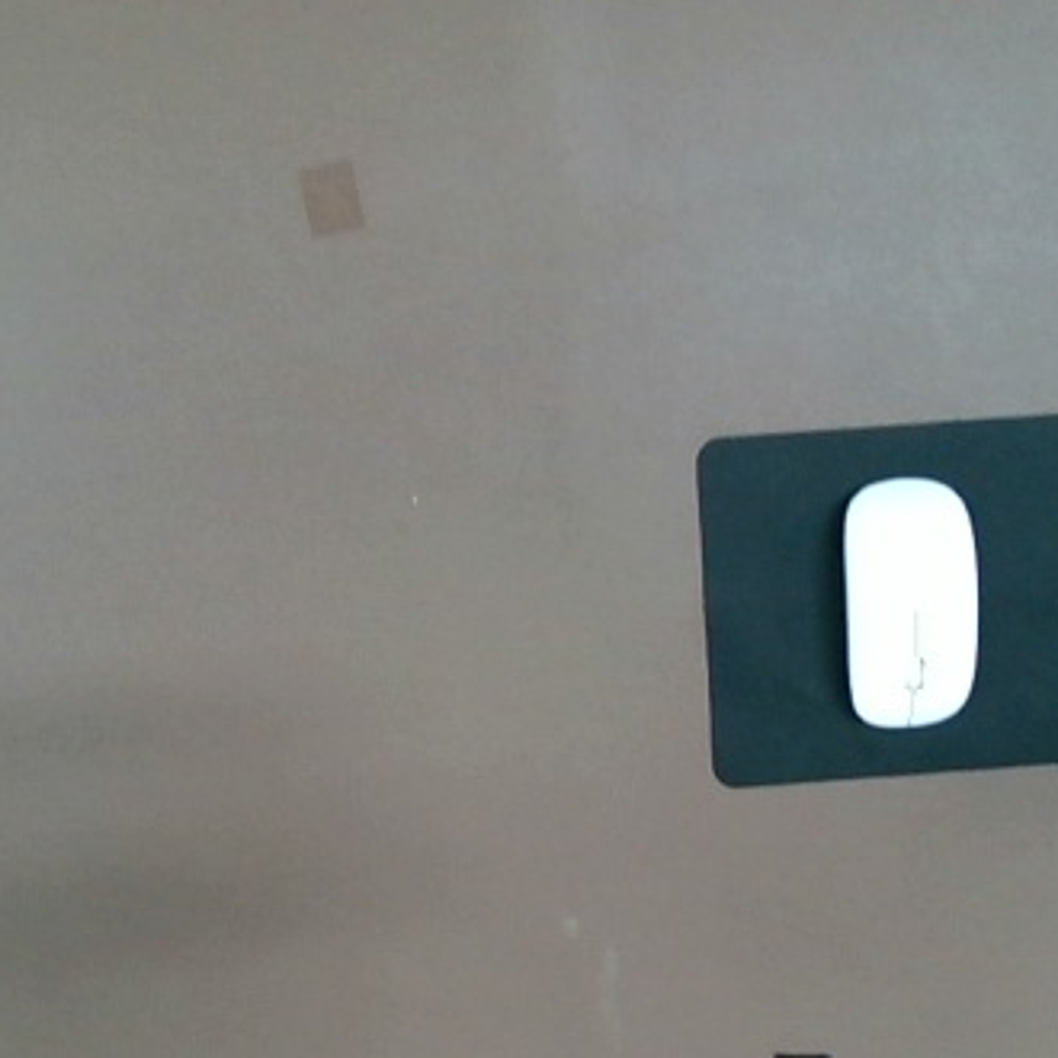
Width of the mouse at pixel (908, 537) please. Round it. Tell me briefly.
=> Probably around 6 cm.
Please estimate the real-world length of the mouse at pixel (908, 537), taking its longest visible dimension. Round it. Tell me briefly.
=> My estimate is 11 cm.
